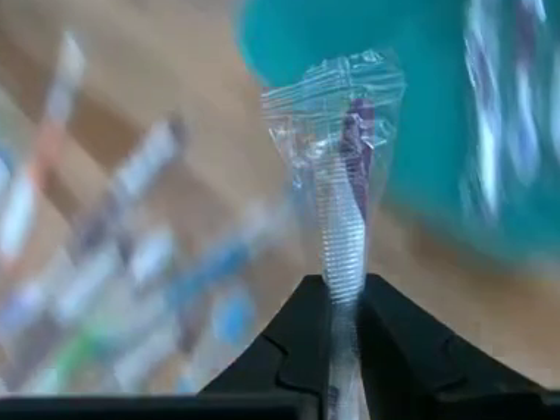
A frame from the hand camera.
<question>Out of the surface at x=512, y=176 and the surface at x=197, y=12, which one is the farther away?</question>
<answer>surface at x=197, y=12</answer>
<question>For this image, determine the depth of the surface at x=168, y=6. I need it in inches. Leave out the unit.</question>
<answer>15.2</answer>
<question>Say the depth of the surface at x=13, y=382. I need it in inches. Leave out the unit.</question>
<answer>12.3</answer>
